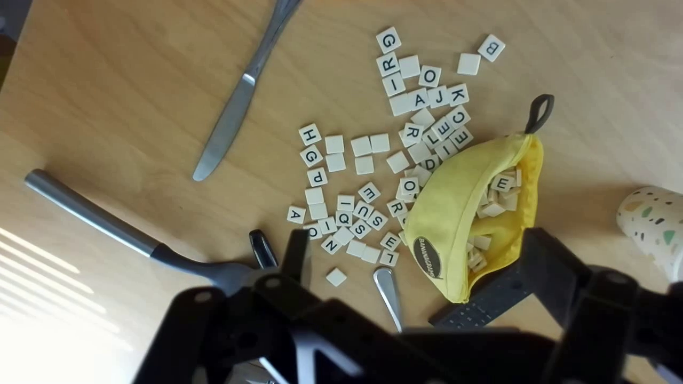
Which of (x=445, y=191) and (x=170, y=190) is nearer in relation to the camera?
(x=445, y=191)

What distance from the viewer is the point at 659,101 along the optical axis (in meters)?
0.378

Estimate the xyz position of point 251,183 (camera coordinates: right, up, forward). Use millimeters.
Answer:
(-103, 13, 436)

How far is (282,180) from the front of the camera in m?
0.432

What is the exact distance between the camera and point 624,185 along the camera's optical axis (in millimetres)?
409

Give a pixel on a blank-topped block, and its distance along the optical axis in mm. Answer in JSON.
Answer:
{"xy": [336, 276], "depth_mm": 467}

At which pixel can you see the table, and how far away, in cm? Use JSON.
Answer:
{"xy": [613, 107], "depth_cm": 38.3}

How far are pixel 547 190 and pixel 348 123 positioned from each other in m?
0.223

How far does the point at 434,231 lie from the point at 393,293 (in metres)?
0.108

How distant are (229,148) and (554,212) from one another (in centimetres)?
35.8

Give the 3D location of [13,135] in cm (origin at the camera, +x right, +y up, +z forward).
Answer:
(-36.9, 6.7, 43.8)

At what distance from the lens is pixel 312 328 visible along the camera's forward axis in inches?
3.48

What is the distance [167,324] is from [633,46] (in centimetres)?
44.3

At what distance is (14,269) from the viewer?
503 millimetres

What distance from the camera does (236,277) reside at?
0.455 m

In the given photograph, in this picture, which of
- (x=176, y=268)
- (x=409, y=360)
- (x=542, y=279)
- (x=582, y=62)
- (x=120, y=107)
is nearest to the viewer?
(x=409, y=360)

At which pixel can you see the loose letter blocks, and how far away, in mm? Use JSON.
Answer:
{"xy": [364, 165], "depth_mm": 416}

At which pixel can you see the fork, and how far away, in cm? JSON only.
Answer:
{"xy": [388, 293], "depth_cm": 46.9}

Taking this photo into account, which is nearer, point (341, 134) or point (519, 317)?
point (341, 134)

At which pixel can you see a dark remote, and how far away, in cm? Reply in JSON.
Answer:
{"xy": [493, 296], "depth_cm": 44.0}

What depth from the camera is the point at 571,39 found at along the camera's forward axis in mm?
364

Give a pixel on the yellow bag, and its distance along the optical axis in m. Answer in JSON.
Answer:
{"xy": [441, 214], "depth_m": 0.396}

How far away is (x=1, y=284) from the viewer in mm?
514
